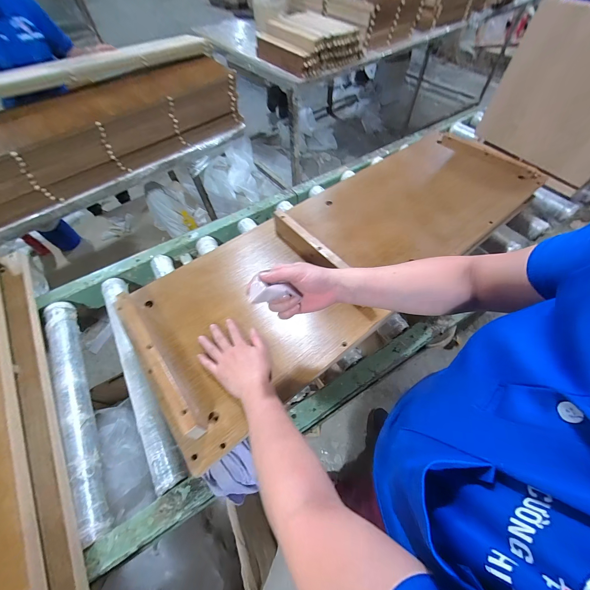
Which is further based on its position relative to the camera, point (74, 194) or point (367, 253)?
point (74, 194)

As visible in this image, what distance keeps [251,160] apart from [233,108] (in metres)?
1.04

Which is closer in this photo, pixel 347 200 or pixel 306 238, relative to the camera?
pixel 306 238

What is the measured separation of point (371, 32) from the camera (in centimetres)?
136.5

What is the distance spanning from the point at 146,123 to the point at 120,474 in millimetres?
1228

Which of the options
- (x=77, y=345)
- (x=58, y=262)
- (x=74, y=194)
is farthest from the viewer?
(x=58, y=262)

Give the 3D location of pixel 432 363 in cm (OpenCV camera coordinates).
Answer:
(69.6, 34.6, 131.1)

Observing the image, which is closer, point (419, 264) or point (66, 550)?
point (419, 264)

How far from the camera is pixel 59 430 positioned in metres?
0.55

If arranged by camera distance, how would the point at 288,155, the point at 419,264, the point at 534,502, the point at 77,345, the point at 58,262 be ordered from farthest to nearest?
1. the point at 288,155
2. the point at 58,262
3. the point at 77,345
4. the point at 419,264
5. the point at 534,502

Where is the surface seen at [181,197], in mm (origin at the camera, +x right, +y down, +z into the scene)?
(-658, -564, 1498)

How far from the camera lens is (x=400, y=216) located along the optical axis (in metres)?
0.70

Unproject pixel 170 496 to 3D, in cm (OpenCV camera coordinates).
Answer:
(-23.6, 38.3, 49.2)

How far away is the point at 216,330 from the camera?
0.51m

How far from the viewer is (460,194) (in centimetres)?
74.9

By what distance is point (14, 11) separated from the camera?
98.0cm

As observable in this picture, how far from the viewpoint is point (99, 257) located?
1.61 metres

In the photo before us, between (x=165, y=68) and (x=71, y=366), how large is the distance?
3.859 feet

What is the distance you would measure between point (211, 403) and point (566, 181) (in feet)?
3.92

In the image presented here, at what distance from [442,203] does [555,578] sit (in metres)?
0.78

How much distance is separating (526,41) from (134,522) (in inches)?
57.03

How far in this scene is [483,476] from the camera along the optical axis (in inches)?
6.32

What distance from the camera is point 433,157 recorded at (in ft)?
2.85
